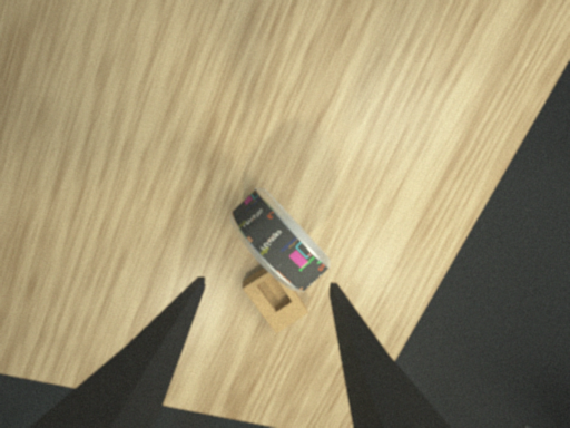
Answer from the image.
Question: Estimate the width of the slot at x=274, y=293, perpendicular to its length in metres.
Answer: 0.02 m

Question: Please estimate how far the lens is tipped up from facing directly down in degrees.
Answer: 17 degrees

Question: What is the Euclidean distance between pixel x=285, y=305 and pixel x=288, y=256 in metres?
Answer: 0.11 m

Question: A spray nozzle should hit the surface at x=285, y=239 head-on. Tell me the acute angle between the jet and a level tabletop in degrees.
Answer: 73 degrees

